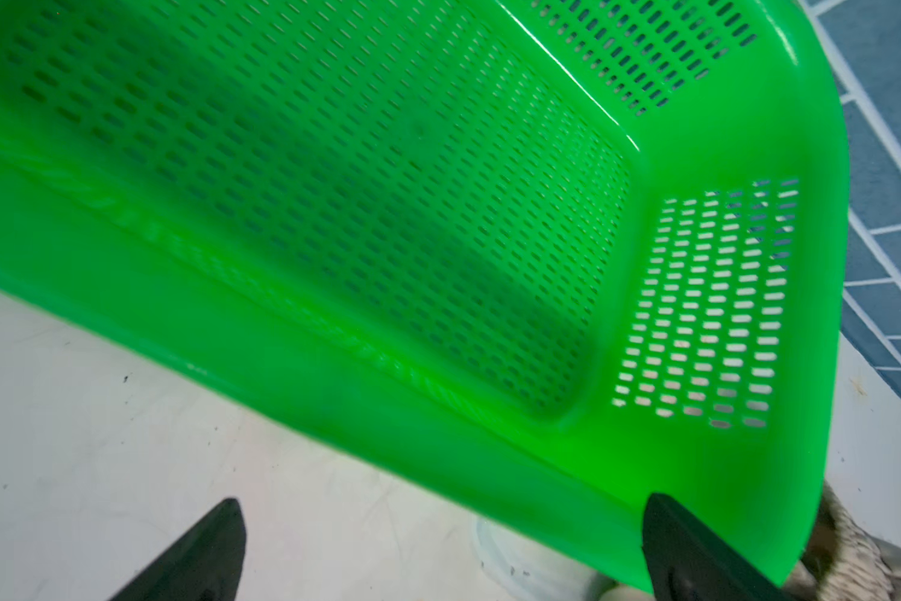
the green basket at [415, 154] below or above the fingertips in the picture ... Above.
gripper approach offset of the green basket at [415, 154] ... 15.1 cm.
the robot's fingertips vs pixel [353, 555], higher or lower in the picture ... Higher.
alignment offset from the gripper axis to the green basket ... Left by 1.2 cm and up by 4.6 cm.
